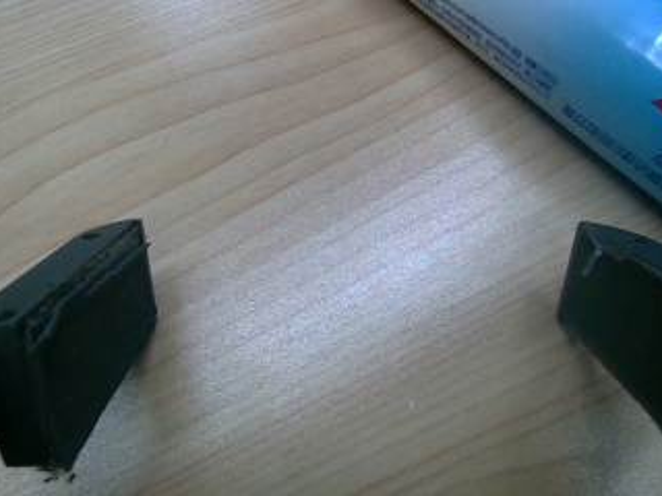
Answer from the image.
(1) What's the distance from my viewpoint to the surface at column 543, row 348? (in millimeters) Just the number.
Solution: 100
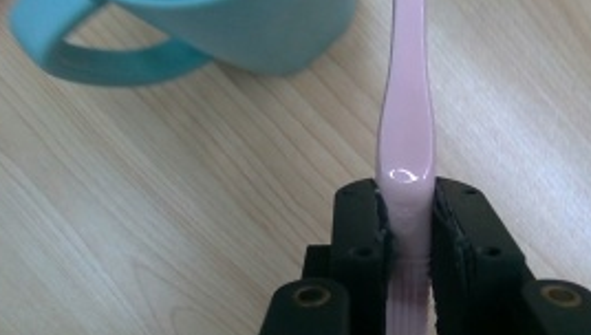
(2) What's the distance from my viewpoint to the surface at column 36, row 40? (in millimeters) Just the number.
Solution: 145
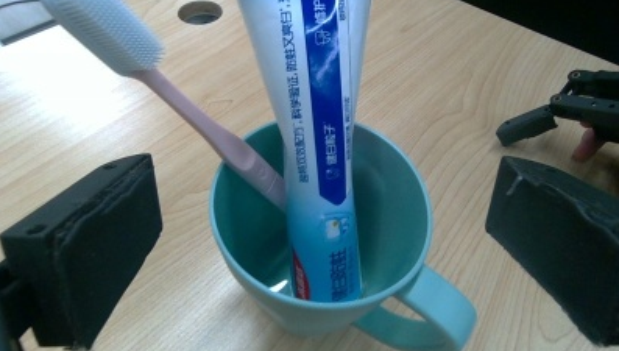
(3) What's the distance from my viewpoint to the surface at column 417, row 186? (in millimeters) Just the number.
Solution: 142
